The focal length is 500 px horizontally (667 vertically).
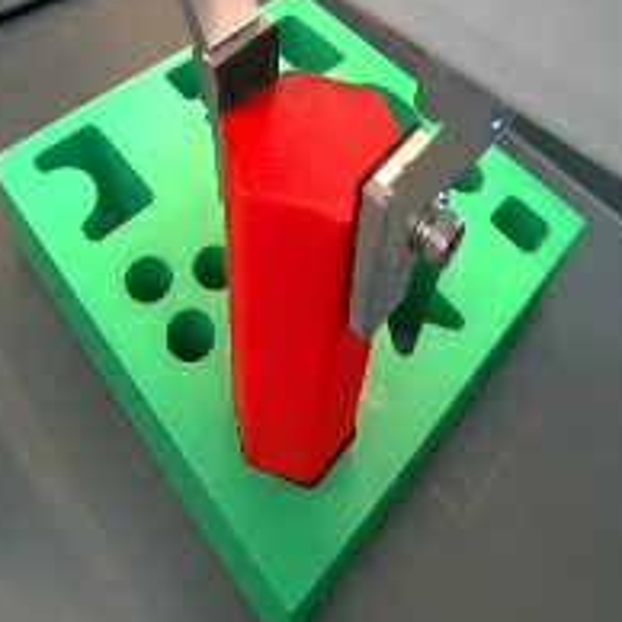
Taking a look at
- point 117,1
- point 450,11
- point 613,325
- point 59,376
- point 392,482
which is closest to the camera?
point 450,11

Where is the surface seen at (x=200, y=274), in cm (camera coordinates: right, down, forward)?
(-5.4, -1.3, 24.2)

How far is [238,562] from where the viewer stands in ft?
0.63

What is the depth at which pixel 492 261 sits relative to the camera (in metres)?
0.26

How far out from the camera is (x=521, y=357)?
0.966ft

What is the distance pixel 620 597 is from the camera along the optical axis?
23.4 cm

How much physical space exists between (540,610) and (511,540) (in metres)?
0.03

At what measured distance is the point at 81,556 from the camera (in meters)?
0.21

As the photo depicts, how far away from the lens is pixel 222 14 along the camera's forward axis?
129 millimetres

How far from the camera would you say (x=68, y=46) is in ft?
1.25

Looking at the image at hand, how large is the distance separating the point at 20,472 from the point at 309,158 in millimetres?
187

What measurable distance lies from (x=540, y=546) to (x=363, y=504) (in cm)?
10.8

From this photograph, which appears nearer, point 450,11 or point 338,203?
point 450,11

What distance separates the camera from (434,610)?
8.64 inches

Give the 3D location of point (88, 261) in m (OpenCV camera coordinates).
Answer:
(-0.103, -0.017, 0.225)

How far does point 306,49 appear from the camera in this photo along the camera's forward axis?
0.34 m

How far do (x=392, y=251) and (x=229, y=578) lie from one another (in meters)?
0.15

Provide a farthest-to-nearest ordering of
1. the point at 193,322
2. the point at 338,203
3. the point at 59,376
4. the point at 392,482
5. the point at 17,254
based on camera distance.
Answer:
1. the point at 17,254
2. the point at 59,376
3. the point at 193,322
4. the point at 392,482
5. the point at 338,203

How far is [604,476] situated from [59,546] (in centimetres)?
26.9

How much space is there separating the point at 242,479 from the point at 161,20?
1.094 feet

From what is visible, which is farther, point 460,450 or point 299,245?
point 460,450

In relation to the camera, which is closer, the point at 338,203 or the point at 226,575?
the point at 338,203

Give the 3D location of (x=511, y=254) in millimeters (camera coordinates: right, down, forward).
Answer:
(101, -21, 263)
